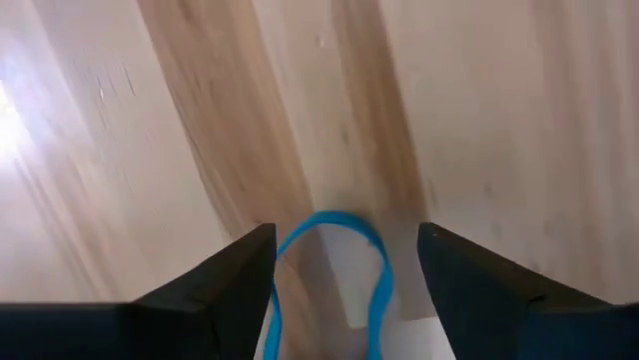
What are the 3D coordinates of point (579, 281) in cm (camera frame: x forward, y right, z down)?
(12.8, 10.3, 3.9)

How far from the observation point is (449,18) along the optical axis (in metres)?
0.112

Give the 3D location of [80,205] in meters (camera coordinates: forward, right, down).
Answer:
(0.150, -0.113, 0.011)

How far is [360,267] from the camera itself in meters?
0.139

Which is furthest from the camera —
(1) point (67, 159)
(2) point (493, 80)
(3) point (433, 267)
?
(1) point (67, 159)

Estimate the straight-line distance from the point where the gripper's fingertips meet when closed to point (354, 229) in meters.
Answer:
0.023

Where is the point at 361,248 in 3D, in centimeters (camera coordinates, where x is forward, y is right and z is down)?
(13.7, 1.7, 2.8)

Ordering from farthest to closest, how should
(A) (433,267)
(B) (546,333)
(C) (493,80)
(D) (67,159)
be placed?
(D) (67,159) → (C) (493,80) → (A) (433,267) → (B) (546,333)

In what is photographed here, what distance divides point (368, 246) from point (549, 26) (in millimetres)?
102

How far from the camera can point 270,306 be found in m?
0.149

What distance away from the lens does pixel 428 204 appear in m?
0.129

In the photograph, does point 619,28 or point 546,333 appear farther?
point 619,28

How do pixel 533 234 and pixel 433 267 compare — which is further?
pixel 533 234

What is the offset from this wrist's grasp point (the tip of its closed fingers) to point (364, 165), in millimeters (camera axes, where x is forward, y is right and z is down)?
(19, 7, -26)

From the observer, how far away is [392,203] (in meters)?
0.130

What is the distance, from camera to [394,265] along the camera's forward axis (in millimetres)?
137

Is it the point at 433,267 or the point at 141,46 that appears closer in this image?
the point at 433,267

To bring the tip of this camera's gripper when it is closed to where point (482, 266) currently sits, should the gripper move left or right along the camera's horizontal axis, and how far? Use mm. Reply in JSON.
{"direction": "right", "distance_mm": 26}

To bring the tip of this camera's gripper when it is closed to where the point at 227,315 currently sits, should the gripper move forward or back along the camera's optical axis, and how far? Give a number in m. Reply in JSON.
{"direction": "back", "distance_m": 0.045}

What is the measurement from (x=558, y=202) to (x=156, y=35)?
0.169 metres

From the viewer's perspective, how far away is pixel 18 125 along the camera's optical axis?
145mm

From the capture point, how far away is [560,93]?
113 millimetres

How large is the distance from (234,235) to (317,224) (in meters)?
0.038

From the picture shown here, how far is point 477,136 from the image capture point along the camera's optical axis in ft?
0.394

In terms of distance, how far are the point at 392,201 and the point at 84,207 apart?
0.142 metres

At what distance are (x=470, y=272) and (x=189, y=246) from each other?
0.120 m

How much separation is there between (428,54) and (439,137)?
30 mm
